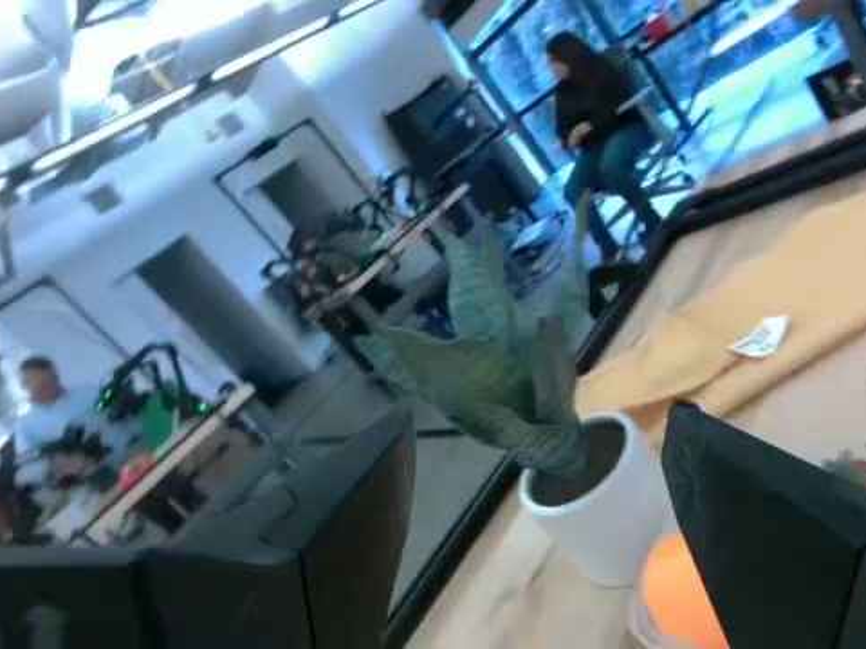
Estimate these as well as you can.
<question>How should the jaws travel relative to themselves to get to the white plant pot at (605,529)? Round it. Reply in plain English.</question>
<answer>I'd say 0.07 m right, 0.19 m down and 0.20 m forward.</answer>
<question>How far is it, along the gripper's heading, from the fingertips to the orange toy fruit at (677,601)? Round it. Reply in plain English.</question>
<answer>0.11 m ahead.</answer>
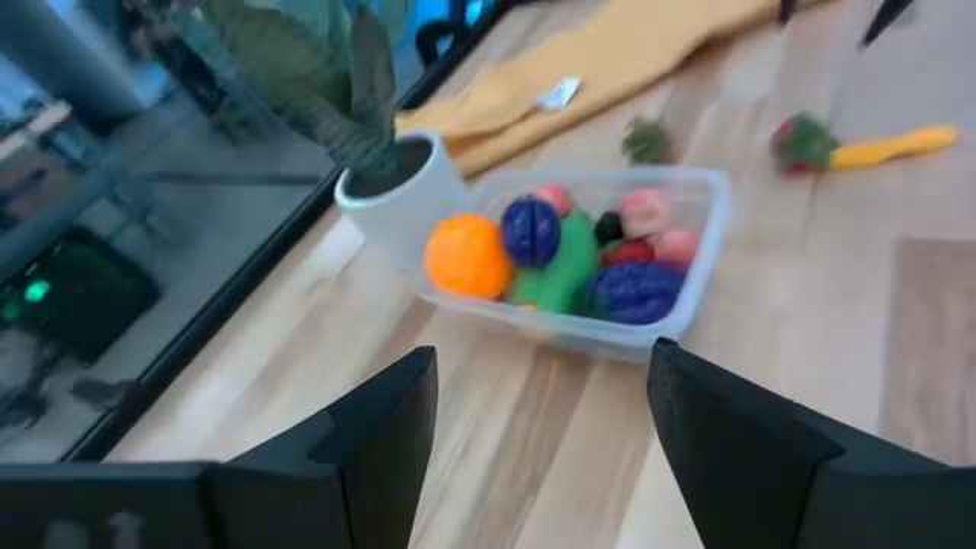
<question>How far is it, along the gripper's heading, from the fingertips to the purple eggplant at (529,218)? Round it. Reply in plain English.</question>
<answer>0.17 m ahead.</answer>
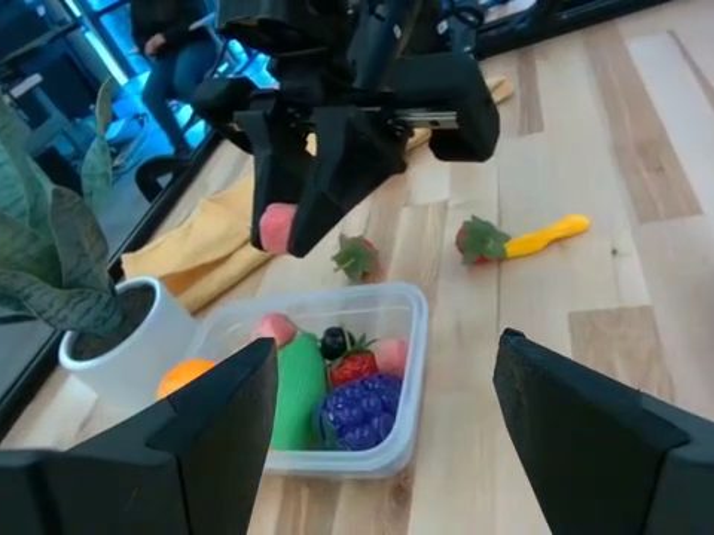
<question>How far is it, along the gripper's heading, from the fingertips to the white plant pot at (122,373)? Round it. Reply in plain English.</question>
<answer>0.21 m ahead.</answer>
